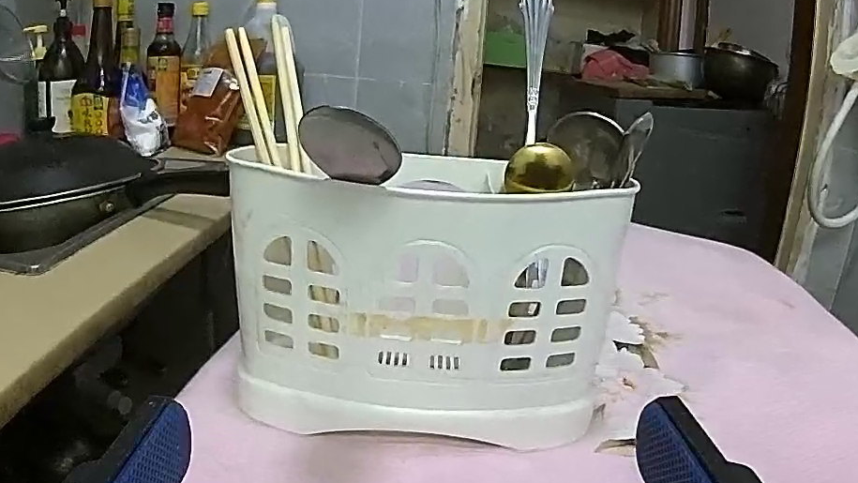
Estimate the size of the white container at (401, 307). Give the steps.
Physical size: about 17.2 cm
Edge pixels: (237, 284), (608, 312)
Apparent size = sqrt((608 - 237)^2 + (312 - 284)^2) = 372 px
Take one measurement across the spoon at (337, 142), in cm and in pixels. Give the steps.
Physical size: about 3.6 cm
Edge pixels: (299, 137), (401, 152)
Apparent size = sqrt((401 - 299)^2 + (152 - 137)^2) = 103 px
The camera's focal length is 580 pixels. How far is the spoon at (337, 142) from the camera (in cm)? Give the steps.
Distance = focal length * physical size / apparent size = 580 * 3.6 / 103 = 20.3 cm
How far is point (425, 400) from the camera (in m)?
0.255
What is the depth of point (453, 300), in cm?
23.8
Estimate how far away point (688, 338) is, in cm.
38.0
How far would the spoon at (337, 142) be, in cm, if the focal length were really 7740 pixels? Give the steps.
Distance = focal length * physical size / apparent size = 7740 * 3.6 / 103 = 270.5 cm
